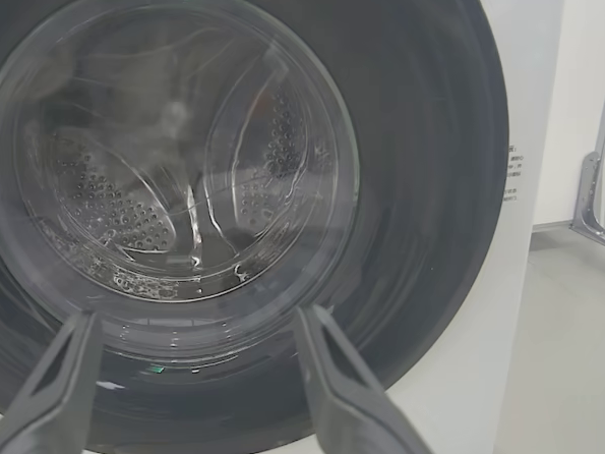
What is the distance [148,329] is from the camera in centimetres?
45.3

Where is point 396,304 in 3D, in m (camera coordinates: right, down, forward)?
(0.073, 0.063, 0.426)

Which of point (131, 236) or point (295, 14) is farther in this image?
point (131, 236)

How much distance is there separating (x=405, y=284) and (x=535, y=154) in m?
0.14

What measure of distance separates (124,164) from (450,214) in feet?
0.86

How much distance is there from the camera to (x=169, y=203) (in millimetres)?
444

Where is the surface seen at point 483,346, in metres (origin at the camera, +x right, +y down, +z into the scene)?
(0.164, 0.112, 0.504)

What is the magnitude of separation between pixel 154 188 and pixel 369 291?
203 mm

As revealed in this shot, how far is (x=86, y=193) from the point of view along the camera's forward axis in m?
0.41

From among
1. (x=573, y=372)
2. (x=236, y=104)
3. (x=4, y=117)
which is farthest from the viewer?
(x=573, y=372)

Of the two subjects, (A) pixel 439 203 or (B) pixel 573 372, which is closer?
(A) pixel 439 203

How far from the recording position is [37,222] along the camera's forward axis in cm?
39.8

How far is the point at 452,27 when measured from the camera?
1.137 feet

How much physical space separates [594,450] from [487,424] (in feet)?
1.03

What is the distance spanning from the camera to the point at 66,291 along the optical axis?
0.42 meters

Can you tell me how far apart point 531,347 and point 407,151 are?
2.363ft

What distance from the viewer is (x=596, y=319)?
1.05m

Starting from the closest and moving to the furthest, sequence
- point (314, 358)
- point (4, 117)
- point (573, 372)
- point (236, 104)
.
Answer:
1. point (314, 358)
2. point (4, 117)
3. point (236, 104)
4. point (573, 372)

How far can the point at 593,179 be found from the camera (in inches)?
49.37

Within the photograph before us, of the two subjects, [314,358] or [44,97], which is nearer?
[314,358]

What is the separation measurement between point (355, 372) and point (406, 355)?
358mm

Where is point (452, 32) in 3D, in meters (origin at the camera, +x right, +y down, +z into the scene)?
(0.091, -0.121, 0.348)

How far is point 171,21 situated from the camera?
13.92 inches
